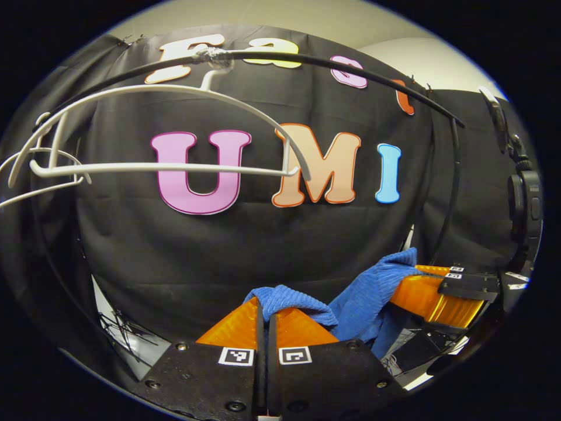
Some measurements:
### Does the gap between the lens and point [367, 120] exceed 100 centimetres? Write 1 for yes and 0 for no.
0

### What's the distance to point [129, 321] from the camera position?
about 55.0 centimetres

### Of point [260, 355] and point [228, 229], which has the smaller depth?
point [260, 355]

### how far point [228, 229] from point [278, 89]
about 54.3 centimetres

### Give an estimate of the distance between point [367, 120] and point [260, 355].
about 80.6 centimetres

